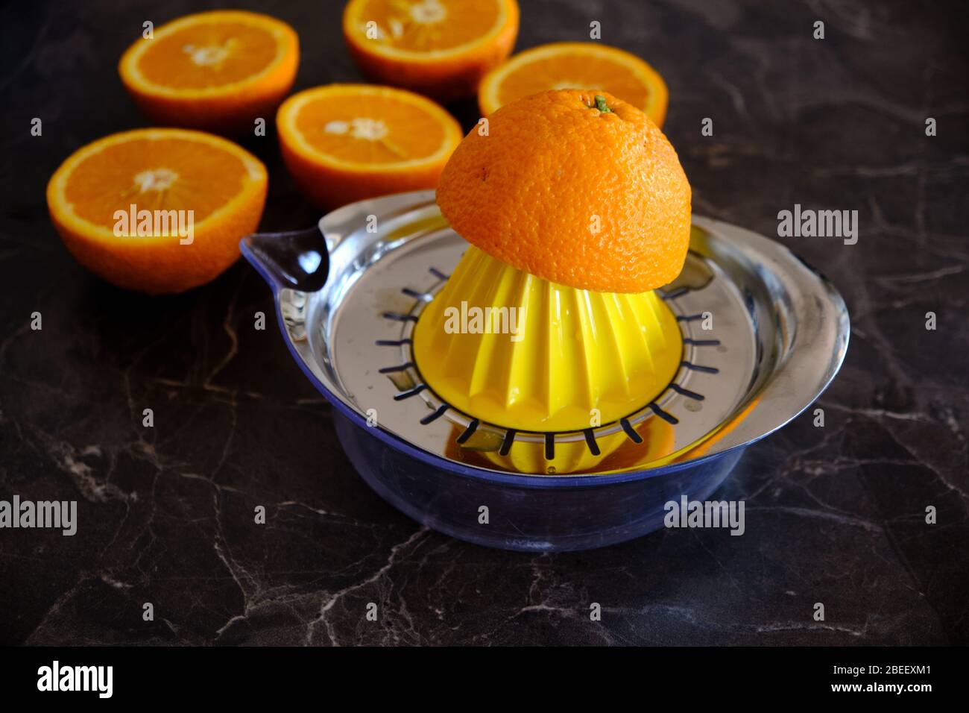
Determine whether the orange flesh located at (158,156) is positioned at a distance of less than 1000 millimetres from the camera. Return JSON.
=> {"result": true}
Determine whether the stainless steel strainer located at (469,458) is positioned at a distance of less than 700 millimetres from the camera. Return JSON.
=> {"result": true}
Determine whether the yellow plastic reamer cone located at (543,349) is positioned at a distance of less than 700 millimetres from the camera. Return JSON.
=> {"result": true}
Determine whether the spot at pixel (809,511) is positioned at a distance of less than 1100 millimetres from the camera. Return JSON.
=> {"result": true}
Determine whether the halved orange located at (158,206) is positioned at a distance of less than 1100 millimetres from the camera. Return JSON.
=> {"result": true}
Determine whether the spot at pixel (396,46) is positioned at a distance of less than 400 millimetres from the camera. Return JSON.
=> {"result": false}
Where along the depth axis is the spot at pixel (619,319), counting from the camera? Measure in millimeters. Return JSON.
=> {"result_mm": 471}
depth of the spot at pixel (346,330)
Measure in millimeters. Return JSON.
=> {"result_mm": 488}
